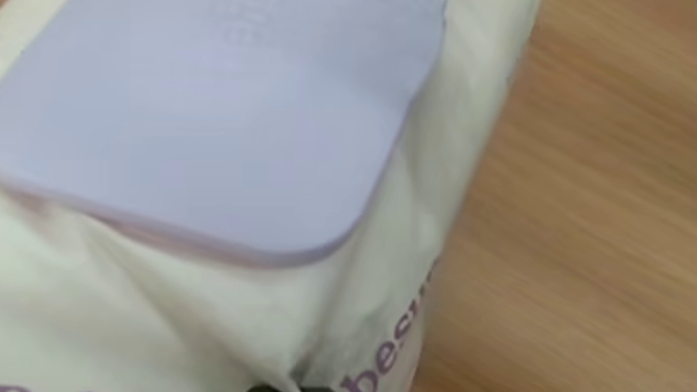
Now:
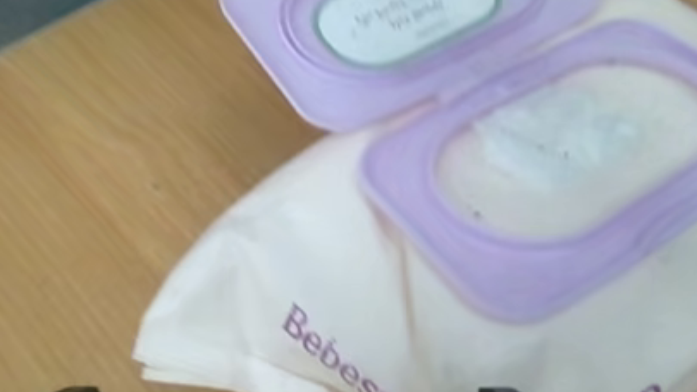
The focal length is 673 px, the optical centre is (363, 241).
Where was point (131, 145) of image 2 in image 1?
out of view
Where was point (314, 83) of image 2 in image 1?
out of view
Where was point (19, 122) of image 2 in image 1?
out of view
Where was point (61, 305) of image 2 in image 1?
out of view
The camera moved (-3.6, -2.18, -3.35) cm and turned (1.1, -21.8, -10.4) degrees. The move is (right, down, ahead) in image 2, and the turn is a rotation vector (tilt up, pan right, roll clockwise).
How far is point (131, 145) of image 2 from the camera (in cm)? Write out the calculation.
Match in image 1: out of view, so can't triangulate
Estimated depth ≈ 26.6 cm
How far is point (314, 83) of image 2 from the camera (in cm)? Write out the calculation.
Match in image 1: out of view, so can't triangulate
Estimated depth ≈ 18.3 cm
